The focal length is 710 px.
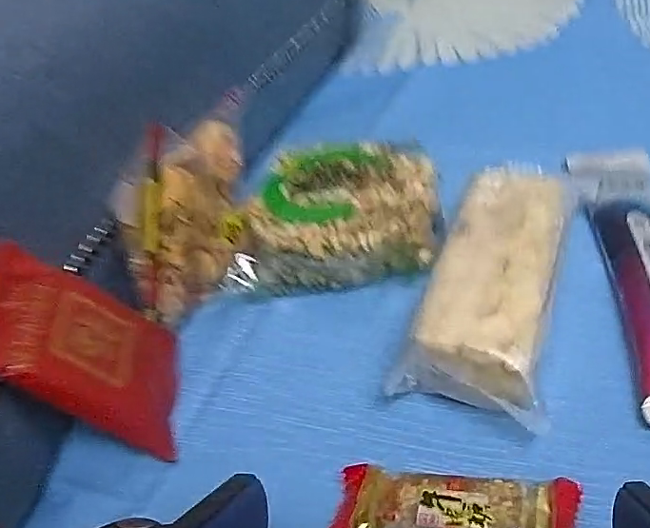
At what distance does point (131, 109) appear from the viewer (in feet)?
0.95

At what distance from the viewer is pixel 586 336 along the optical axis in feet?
0.78

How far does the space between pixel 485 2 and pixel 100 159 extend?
13.31 inches

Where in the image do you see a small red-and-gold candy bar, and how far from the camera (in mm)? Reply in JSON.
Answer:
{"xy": [455, 516], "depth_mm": 184}

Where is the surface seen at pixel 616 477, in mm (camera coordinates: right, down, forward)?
(85, 63, 191)

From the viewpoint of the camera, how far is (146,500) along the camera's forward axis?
21.6 centimetres

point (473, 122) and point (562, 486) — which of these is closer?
point (562, 486)

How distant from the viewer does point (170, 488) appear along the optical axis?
21.8 centimetres

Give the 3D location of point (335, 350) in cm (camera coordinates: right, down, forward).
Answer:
(0.4, 3.1, 25.5)

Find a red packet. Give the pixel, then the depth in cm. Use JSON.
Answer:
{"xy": [72, 347], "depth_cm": 21.8}

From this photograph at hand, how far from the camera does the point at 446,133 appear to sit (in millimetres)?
367

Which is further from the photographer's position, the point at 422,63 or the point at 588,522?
the point at 422,63

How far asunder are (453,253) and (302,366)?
67 millimetres

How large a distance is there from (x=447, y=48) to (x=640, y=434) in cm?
32.7

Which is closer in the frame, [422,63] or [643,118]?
[643,118]

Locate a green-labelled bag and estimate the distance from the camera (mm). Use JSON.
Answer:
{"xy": [344, 219], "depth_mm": 276}

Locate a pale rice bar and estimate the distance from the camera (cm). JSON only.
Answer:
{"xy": [491, 295], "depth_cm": 22.3}

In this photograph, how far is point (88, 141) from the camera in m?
0.27

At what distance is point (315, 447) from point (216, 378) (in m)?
0.05

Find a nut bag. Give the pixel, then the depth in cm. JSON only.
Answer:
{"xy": [182, 228], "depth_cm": 26.8}

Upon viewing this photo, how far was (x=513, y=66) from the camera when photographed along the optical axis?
0.42 metres

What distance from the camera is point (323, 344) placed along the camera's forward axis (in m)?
0.26
